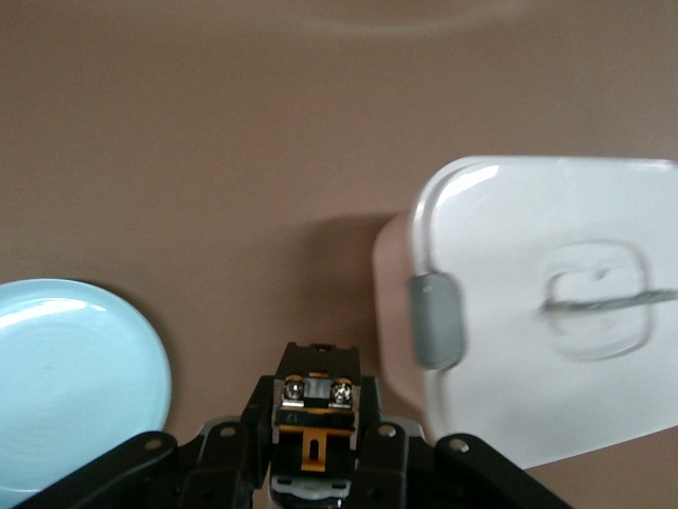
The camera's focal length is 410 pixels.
Q1. Which of these two is further from the camera: pixel (107, 57), the orange switch located at (315, 407)? Reply in plain English.
A1. Between pixel (107, 57) and the orange switch located at (315, 407), the more distant from the lens is pixel (107, 57).

Q2. What is the true 3D distance from the orange switch located at (315, 407) to the blue plate located at (64, 383)? Reply in plain English.
A2. Measured in 3D, the distance from the orange switch located at (315, 407) to the blue plate located at (64, 383) is 306mm.

Q3. Q: distance between pixel (348, 170) and pixel (107, 57)? Reply in plain English.
A3. The distance separating pixel (348, 170) and pixel (107, 57) is roughly 244mm.

